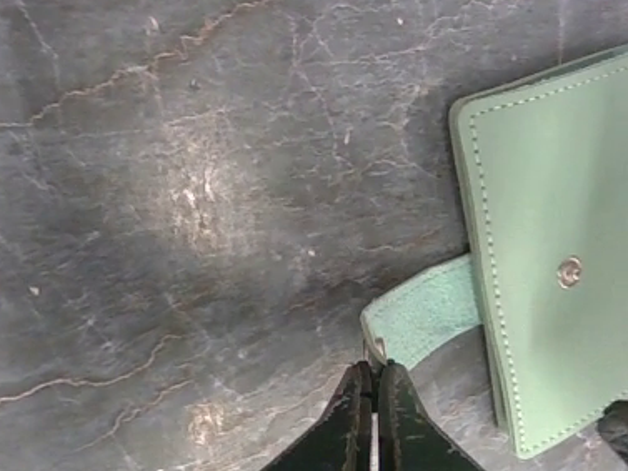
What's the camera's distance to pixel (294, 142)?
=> 14.6 centimeters.
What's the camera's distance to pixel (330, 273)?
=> 15.7 centimeters.
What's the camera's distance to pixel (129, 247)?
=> 13.5 centimeters.
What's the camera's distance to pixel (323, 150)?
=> 15.0 centimeters.
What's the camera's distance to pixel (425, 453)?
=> 9.3 centimeters.
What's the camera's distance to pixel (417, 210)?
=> 16.4 centimeters.
